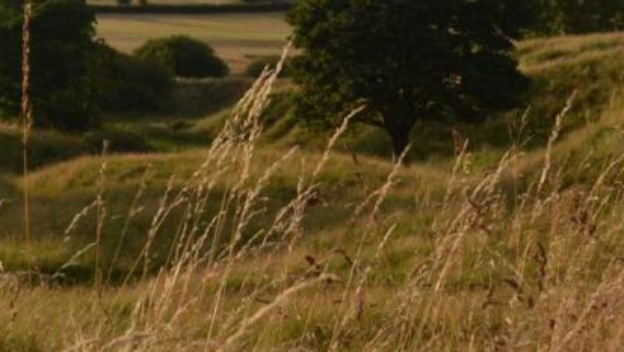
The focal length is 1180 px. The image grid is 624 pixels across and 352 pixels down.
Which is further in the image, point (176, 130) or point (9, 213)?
point (176, 130)

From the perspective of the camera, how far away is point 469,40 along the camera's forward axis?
41267 mm

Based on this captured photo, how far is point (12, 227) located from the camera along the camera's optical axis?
25476mm

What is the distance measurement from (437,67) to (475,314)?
3447 cm

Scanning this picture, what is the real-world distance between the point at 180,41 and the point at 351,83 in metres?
36.6

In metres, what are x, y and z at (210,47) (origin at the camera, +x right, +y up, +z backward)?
(-6.74, 8.55, -78.19)

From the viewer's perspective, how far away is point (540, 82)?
42.7m

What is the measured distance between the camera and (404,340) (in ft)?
14.4

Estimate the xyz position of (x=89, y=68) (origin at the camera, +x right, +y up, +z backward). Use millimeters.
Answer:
(-11119, 5384, -58313)

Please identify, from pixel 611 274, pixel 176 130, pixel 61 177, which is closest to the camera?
pixel 611 274

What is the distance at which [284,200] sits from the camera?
27339 millimetres

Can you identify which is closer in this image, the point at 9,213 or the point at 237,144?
the point at 237,144

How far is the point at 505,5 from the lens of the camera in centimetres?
4239

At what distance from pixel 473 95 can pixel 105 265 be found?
2026 centimetres

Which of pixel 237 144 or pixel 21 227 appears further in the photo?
pixel 21 227

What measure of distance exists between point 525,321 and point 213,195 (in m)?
21.5

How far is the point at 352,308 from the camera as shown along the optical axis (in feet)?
13.8

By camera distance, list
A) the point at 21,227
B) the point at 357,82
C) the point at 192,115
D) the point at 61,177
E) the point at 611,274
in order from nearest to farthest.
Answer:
the point at 611,274, the point at 21,227, the point at 61,177, the point at 357,82, the point at 192,115

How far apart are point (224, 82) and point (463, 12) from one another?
29.6 m

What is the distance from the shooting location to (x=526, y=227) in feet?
19.5

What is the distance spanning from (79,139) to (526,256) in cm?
3942

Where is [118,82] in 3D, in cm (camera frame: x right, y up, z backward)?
(-1077, 523, -6500)

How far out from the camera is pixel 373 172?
28.2 meters
